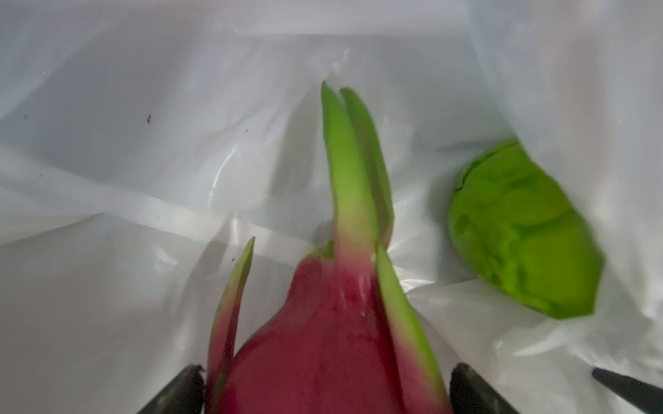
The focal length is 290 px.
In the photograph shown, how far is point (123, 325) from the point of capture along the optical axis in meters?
0.14

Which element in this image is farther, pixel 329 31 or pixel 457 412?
pixel 329 31

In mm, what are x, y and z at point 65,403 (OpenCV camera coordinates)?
(-126, 88, 131)

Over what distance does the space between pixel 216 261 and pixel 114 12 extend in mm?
124

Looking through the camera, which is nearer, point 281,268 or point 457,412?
point 457,412

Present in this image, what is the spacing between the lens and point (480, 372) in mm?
141

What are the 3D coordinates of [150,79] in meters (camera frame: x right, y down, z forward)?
(-0.088, -0.058, 0.141)

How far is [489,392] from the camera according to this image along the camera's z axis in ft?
0.26

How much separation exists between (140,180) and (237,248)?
0.06 metres

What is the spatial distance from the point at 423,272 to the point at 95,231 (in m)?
0.16

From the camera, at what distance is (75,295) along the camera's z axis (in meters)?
0.14

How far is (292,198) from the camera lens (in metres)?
0.14

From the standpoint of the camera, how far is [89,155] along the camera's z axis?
13.8cm

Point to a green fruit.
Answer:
[522,233]

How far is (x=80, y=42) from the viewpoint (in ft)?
0.46

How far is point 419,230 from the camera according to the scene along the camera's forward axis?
0.478ft

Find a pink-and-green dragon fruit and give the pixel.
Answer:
(318, 320)

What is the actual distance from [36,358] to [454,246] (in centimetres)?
20.8
